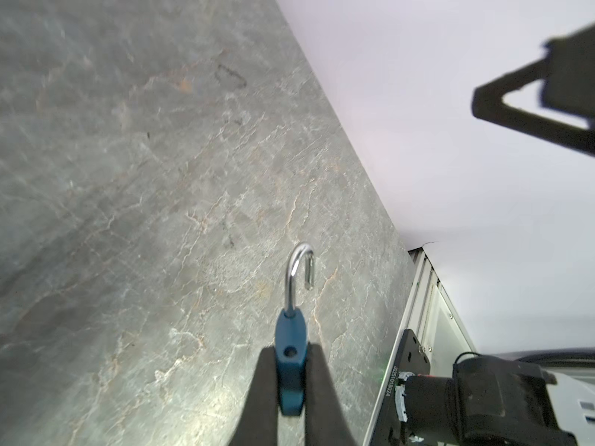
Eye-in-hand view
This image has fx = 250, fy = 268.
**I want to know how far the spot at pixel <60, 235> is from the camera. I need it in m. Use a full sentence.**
By my estimate, the spot at pixel <60, 235> is 0.149 metres from the camera.

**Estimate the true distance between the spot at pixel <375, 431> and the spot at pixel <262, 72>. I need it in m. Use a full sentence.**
The distance of the spot at pixel <375, 431> from the spot at pixel <262, 72> is about 0.453 metres.

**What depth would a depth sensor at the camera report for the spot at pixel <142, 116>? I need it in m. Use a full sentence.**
The spot at pixel <142, 116> appears at a camera distance of 0.211 metres.

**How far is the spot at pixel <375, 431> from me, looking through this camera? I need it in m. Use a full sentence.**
The photo places the spot at pixel <375, 431> at a depth of 0.287 metres.

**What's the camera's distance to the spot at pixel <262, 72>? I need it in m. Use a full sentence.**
From the lens, the spot at pixel <262, 72> is about 0.363 metres away.

